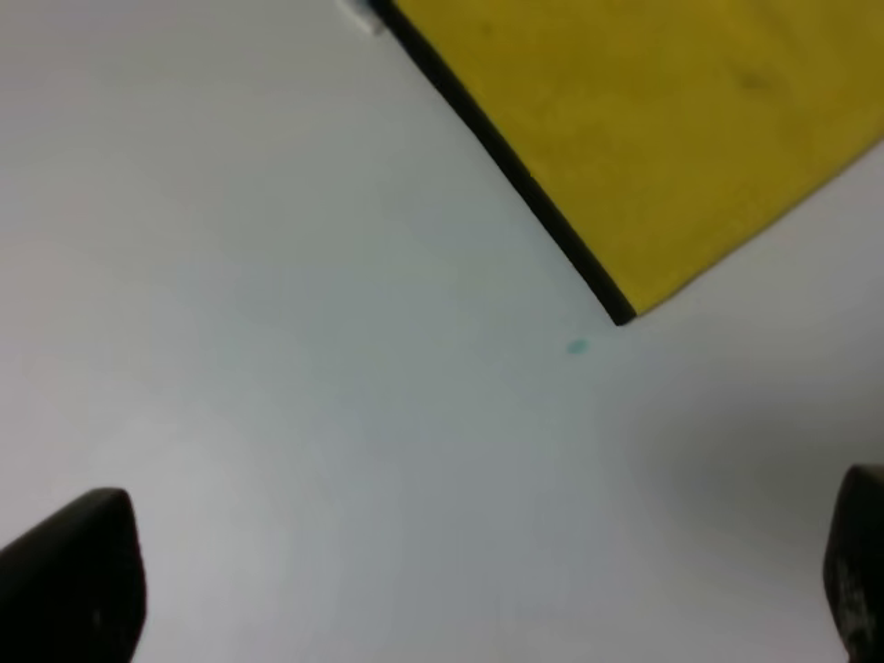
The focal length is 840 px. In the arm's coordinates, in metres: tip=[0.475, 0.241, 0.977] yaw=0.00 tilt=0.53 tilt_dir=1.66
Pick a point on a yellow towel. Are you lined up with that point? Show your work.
Yellow towel: pixel (667, 125)
Spot straight below the gripper: (486, 476)
Error right in the image ≈ 0.084 m
Error up in the image ≈ 0.154 m
Image right, in the arm's axes = (cos(yaw), sin(yaw)) = (cos(0.00), sin(0.00)) = (1.000, 0.000)
Image up, in the arm's axes = (-sin(yaw), cos(yaw)) = (0.000, 1.000)
Move = error right · image right + error up · image up = 0.084 · (1.000, 0.000) + 0.154 · (0.000, 1.000) = (0.084, 0.154) m
Goal = tip + move = (0.475, 0.241) + (0.084, 0.154) = (0.559, 0.395) m
Distance to move = √(0.084² + 0.154²) = 0.175 m
Lined up (within 0.02 m)? 0.175 ≥ 0.02, so no
